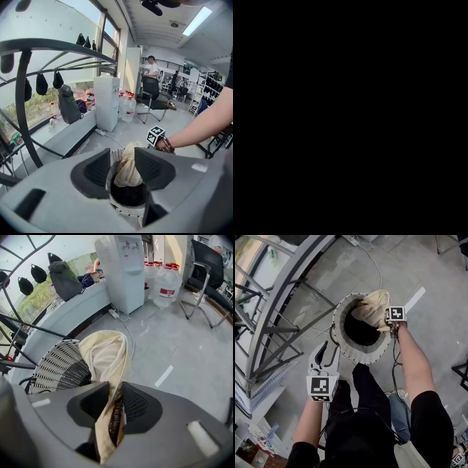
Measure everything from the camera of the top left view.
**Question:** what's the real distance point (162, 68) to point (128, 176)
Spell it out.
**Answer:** Seven hundred ninety-six centimetres

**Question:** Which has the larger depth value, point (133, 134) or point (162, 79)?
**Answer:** Point (162, 79)

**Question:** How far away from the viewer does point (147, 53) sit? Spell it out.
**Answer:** Four hundred seventy-eight centimetres

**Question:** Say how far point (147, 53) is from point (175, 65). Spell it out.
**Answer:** Two hundred ninety-three centimetres

